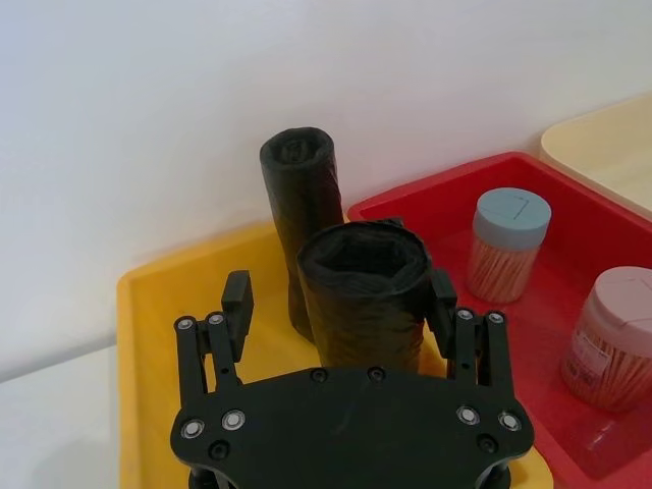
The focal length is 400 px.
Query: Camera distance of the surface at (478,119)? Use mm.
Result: The camera is 379 mm from the surface at (478,119).
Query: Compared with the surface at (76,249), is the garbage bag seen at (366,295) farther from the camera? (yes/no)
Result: no
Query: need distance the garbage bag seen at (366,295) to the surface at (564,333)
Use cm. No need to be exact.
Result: I'd say 25 cm.
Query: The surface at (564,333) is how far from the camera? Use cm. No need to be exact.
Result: It's 32 cm away.
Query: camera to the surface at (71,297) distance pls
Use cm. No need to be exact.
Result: I'd say 33 cm.
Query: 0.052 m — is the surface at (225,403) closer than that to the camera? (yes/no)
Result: no
